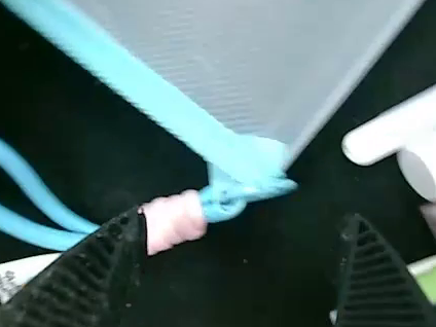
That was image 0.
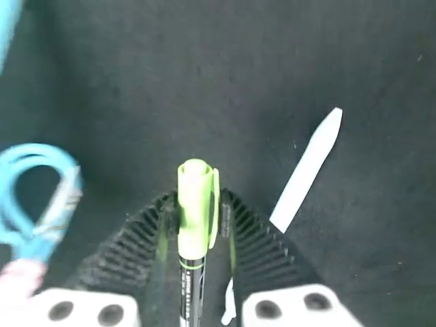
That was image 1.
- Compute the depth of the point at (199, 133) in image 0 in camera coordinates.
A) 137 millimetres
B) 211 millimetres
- A)
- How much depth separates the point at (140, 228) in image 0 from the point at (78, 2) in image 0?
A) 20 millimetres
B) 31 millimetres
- B)
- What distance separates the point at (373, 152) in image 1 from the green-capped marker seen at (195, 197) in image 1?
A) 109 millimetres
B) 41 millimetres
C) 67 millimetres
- A)
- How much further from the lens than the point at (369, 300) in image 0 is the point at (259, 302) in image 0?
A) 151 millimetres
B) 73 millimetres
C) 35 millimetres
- B)
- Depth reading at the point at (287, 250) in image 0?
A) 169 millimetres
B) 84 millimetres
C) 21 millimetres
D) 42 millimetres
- A)
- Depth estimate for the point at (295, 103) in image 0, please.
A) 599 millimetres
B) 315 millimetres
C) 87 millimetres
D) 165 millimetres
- D)
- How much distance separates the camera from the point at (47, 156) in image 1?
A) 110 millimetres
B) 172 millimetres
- B)
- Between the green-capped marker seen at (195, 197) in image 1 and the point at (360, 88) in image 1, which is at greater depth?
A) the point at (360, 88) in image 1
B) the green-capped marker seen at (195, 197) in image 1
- A)
